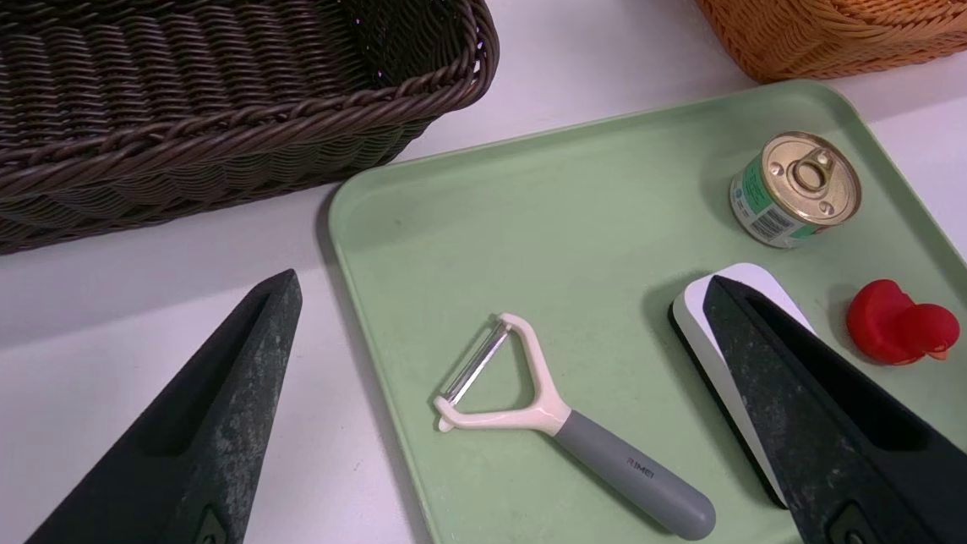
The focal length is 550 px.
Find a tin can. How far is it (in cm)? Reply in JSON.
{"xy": [794, 189], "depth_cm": 32.0}
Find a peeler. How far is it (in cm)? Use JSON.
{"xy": [667, 498], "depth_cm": 25.4}
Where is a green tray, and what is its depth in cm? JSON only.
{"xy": [558, 228], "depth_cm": 32.3}
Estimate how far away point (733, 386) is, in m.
0.275
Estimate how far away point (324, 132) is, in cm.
21.1
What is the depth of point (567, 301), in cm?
30.6
